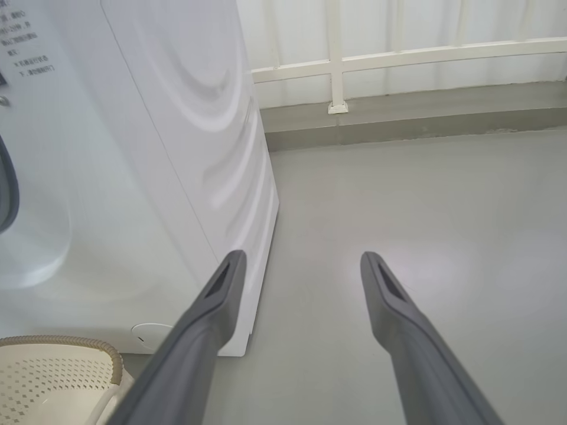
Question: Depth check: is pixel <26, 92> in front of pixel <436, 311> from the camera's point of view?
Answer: yes

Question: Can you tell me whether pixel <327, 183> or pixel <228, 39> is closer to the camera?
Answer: pixel <228, 39>

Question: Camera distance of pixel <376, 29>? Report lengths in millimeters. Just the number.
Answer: 837

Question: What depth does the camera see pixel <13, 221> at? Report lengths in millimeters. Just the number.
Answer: 323

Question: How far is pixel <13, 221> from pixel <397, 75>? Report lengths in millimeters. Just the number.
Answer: 1068

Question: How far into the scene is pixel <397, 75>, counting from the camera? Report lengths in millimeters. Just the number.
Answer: 973

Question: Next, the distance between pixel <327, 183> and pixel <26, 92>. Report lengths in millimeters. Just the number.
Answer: 661

